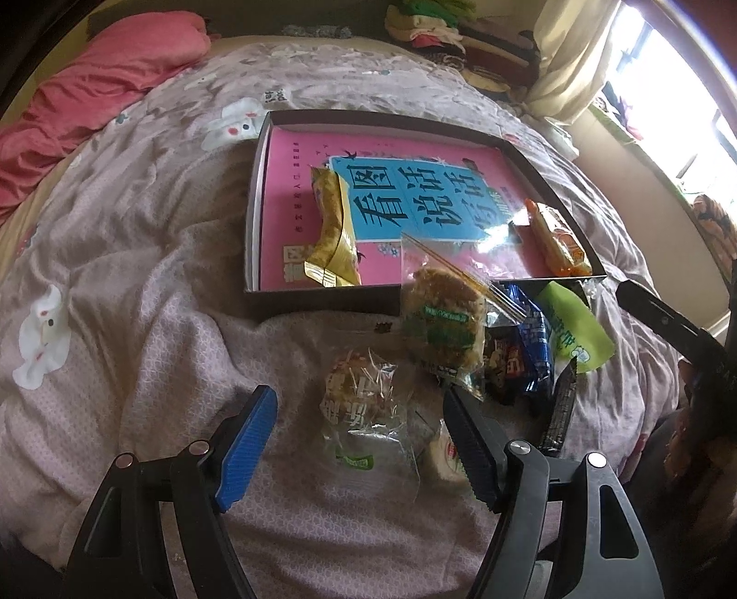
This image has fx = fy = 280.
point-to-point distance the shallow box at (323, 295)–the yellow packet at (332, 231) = 0.040 metres
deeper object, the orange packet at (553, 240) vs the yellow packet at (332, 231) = the orange packet
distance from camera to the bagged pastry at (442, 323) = 0.117 metres
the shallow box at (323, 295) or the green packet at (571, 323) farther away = the green packet
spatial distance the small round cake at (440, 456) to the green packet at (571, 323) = 0.136 metres
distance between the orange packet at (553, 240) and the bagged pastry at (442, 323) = 0.179 metres
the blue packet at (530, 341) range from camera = 0.147 metres
